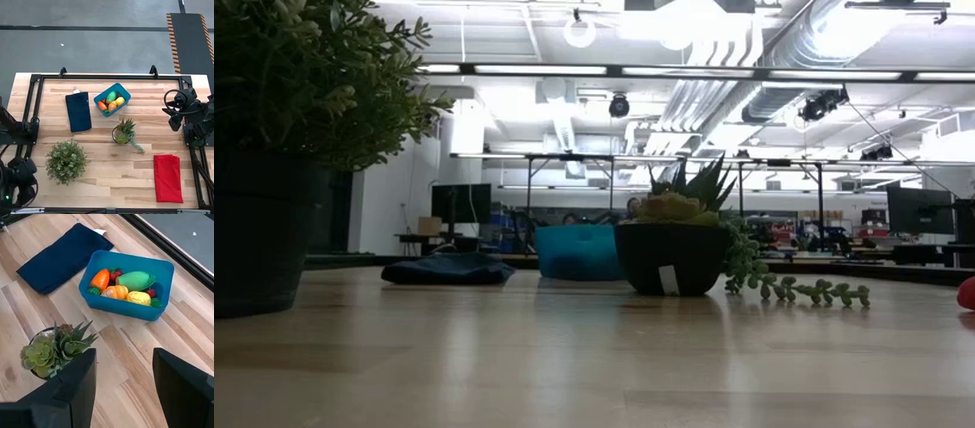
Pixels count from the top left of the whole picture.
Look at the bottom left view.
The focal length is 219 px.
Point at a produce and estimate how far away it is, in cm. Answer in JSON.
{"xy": [127, 286], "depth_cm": 48.4}
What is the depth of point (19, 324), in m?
0.497
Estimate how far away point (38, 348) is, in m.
0.377
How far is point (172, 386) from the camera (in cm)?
8.1
